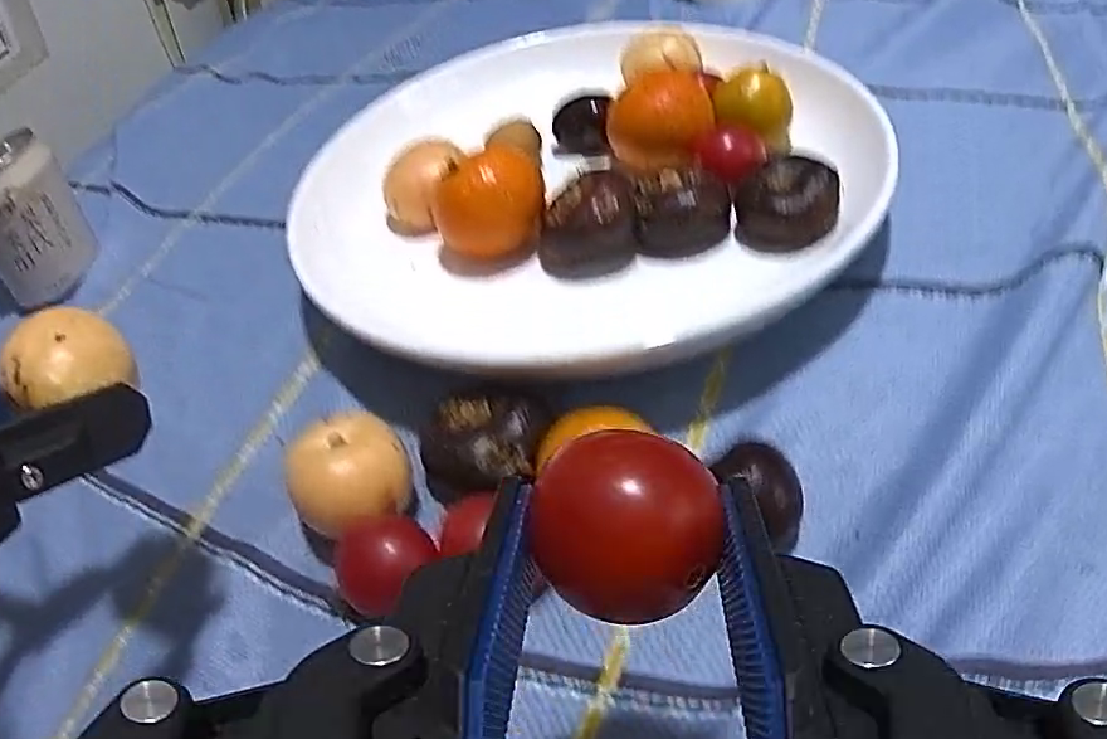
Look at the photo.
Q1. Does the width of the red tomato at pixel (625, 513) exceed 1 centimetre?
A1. Yes

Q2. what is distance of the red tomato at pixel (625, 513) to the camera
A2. 10.3 centimetres

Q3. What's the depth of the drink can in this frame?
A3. 32.6 centimetres

